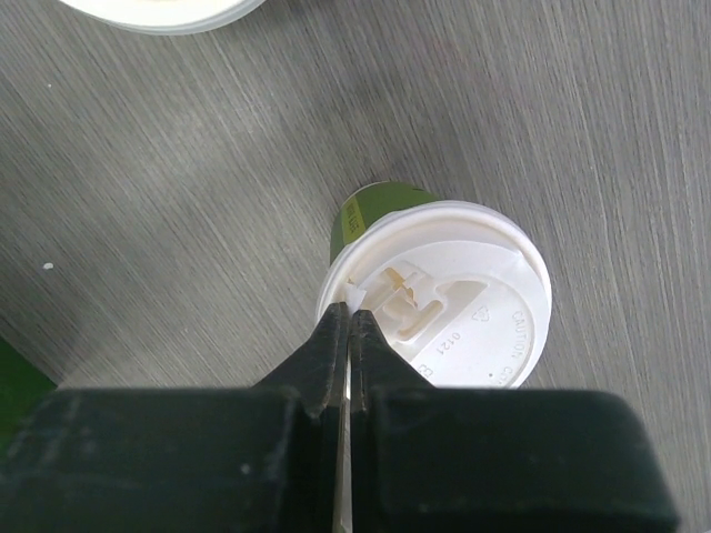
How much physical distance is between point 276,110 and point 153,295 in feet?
0.424

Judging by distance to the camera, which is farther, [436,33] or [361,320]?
[436,33]

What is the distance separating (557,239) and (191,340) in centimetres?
24.0

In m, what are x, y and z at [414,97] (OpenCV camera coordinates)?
(0.031, -0.090, 0.231)

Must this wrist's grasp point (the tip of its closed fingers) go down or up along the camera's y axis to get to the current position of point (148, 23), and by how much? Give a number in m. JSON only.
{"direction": "up", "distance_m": 0.080}

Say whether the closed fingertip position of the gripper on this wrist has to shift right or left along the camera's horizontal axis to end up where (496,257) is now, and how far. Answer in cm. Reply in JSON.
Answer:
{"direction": "right", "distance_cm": 4.7}

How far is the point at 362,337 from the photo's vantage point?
11.0 centimetres

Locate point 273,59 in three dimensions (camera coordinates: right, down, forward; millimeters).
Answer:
(-41, -103, 215)

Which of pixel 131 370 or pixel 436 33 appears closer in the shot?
pixel 436 33

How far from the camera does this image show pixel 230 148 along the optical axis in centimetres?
22.9

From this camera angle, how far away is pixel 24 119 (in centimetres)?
21.0

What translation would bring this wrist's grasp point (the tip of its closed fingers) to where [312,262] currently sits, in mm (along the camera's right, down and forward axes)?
(-24, -20, 112)

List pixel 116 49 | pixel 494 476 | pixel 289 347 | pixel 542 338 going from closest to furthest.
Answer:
pixel 494 476 < pixel 542 338 < pixel 116 49 < pixel 289 347

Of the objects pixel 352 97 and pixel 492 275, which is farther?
pixel 352 97

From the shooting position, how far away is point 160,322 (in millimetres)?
263

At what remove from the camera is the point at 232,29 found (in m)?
0.207

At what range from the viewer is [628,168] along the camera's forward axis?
0.869 ft

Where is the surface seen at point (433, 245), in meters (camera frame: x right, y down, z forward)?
(0.024, -0.006, 0.137)

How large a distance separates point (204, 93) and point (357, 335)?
0.166 metres

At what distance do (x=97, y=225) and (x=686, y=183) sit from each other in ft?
1.165

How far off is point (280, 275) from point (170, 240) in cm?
6.5

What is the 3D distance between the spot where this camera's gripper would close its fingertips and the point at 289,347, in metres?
0.143

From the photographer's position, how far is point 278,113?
0.739ft

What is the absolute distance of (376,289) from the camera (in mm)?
142

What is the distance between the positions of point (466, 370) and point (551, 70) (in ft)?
0.584

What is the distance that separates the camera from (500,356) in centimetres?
15.4

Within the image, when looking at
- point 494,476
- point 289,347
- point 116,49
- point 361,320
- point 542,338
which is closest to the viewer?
point 494,476
